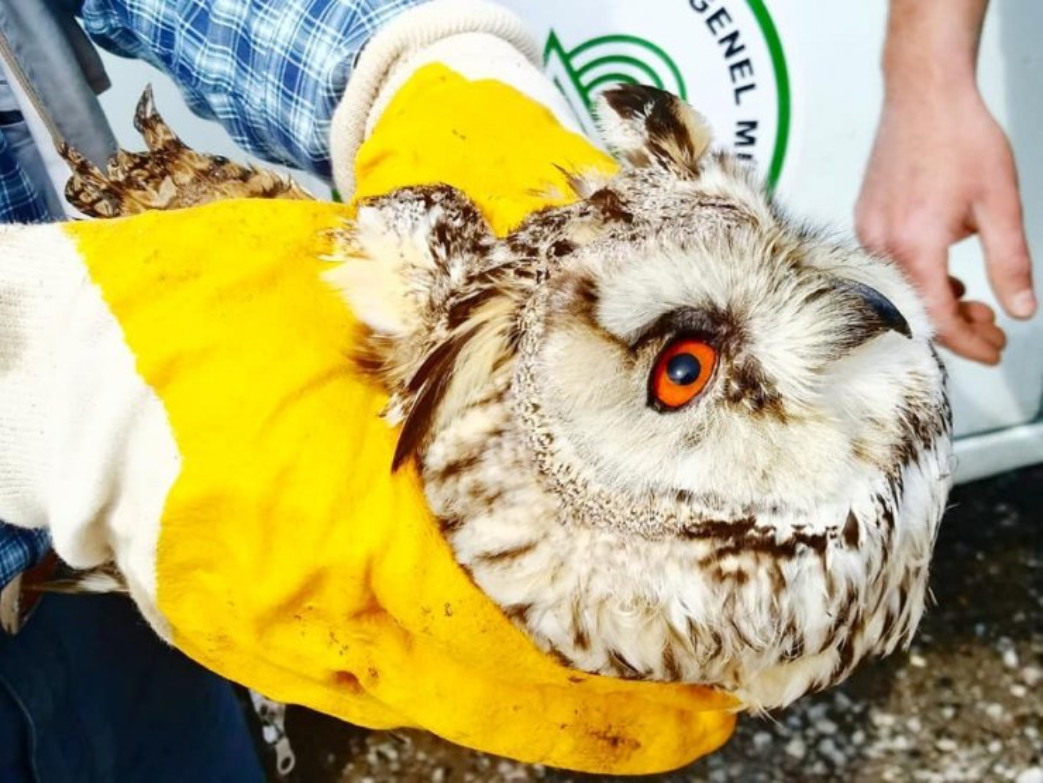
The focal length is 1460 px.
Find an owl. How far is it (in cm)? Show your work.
Location: (644, 402)
Edges: (144, 106), (926, 572)
Size in the image = sqrt((926 - 144)**2 + (572 - 106)**2) = 910 px
True size ~ 19.0 cm
Depth = focal length * true size / size in the image = 1460 * 19.0 / 910 = 30.5 cm
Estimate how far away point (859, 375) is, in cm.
30.8
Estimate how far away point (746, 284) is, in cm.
29.5
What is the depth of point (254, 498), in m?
0.313
